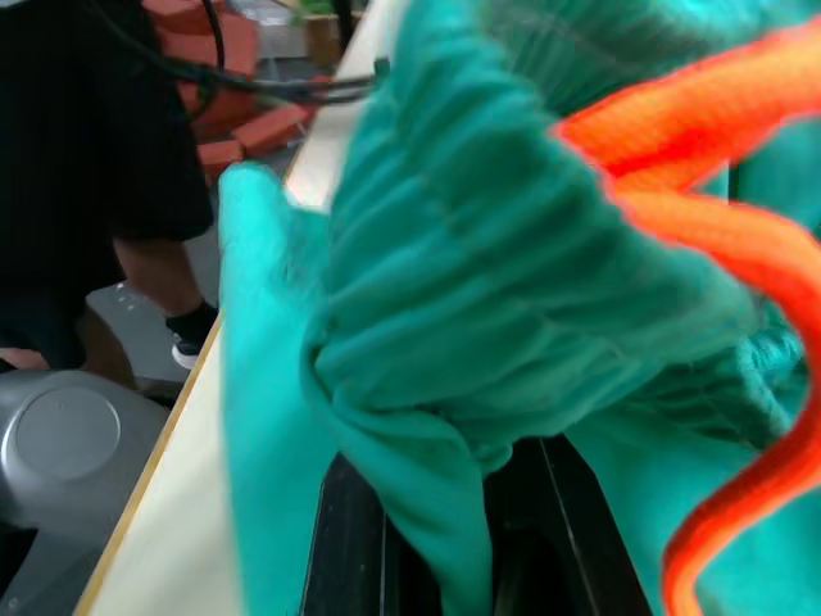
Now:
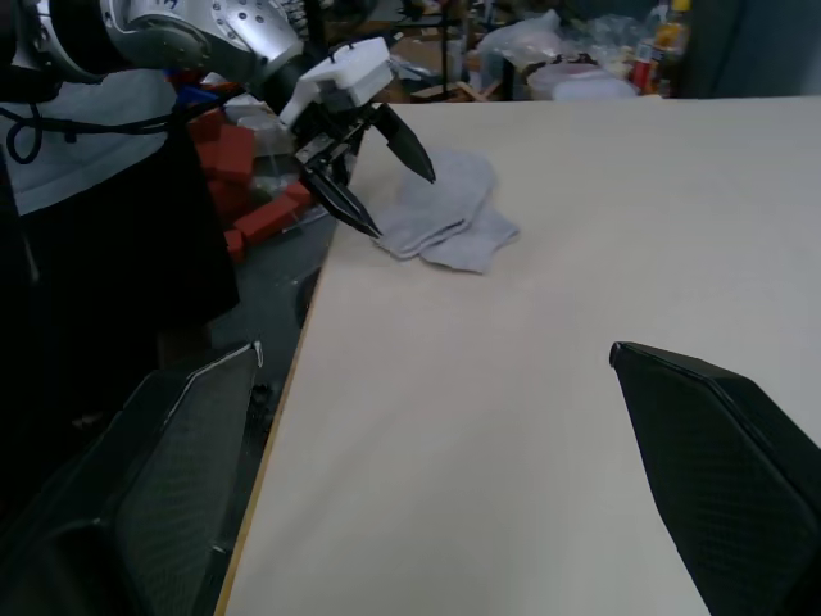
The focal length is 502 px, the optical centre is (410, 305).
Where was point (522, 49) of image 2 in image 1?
out of view
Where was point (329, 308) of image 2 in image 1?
hidden
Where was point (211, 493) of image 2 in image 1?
on the gripper
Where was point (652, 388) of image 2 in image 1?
on the gripper
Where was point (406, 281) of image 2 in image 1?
hidden
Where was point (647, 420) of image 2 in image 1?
on the gripper
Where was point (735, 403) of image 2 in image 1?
on the gripper
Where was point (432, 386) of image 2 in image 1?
hidden
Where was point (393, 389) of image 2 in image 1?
hidden
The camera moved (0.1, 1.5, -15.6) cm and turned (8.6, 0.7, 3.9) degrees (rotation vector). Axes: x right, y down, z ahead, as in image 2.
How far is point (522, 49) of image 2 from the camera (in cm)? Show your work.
In image 1: out of view, so can't triangulate
Depth: about 117.9 cm
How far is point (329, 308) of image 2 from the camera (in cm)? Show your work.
In image 1: hidden, so can't triangulate
Depth: about 36.3 cm
